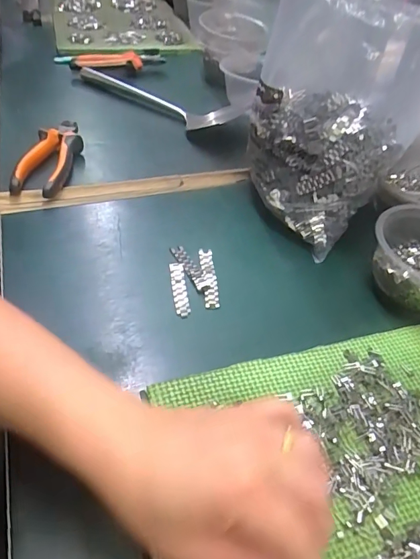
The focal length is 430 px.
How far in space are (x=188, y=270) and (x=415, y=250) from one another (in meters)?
0.233

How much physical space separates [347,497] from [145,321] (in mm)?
204

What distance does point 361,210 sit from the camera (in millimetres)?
486

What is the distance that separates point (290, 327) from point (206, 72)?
0.548m

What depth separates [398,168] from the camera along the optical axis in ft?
1.740

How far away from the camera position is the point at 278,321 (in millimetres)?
419

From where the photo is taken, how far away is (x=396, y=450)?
0.305 m

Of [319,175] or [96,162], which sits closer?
[319,175]

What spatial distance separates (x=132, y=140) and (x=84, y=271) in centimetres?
23.9

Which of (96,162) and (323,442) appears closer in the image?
(323,442)

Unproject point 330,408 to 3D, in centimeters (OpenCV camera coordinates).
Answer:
(9.0, 9.7, 32.4)

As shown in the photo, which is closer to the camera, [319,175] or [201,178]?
[319,175]

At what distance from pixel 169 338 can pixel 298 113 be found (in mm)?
256

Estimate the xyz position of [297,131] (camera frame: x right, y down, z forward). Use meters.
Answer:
(0.087, -0.147, 0.430)

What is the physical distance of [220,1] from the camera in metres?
0.847

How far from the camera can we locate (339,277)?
0.456 metres

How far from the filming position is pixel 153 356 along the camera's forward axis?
35.3 centimetres

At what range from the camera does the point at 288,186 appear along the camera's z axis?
455 millimetres

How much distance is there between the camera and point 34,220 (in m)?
0.460

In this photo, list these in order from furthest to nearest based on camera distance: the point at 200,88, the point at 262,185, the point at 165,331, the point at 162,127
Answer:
the point at 200,88 → the point at 162,127 → the point at 262,185 → the point at 165,331

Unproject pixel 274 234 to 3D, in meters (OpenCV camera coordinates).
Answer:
(0.070, -0.049, 0.471)

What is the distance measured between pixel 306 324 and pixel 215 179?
0.226m

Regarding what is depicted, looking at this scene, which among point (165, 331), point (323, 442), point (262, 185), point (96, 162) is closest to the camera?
point (323, 442)
